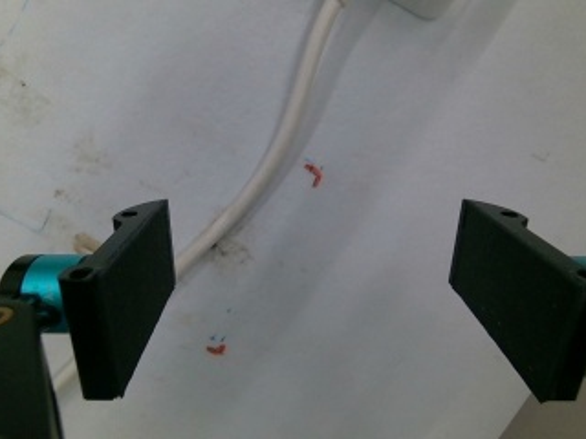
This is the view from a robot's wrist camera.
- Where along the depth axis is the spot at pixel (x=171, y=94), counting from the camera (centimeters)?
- around 17.8 centimeters
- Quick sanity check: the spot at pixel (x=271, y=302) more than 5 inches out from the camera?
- yes
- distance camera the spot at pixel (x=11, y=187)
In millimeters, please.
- around 182 millimeters
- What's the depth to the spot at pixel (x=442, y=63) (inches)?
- around 7.0 inches
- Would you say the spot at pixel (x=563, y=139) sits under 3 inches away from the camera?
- no
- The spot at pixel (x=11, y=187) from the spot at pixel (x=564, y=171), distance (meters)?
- around 0.256 meters
